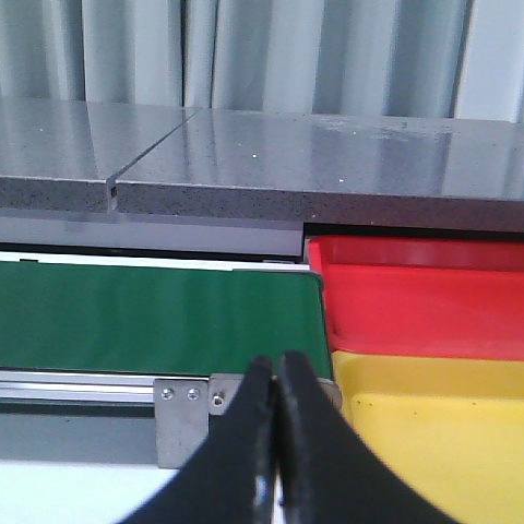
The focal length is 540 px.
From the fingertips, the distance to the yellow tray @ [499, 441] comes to 0.321 meters.
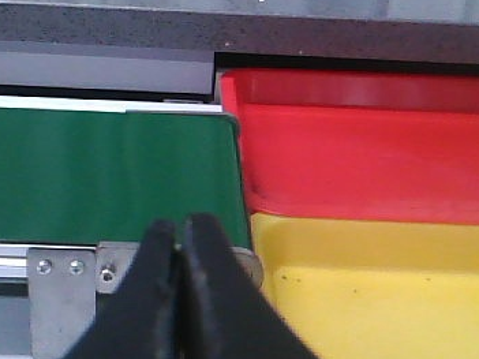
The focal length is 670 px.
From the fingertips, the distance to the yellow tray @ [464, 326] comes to 0.322 meters.
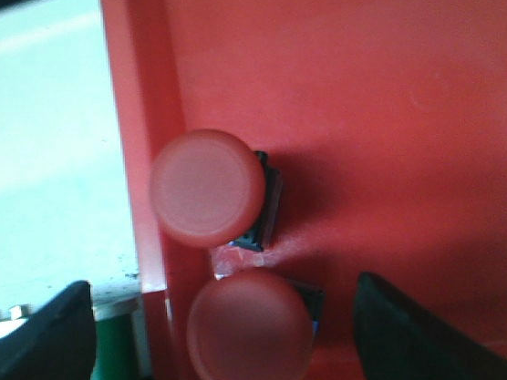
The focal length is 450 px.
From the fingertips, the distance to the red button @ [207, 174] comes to 0.046 meters.
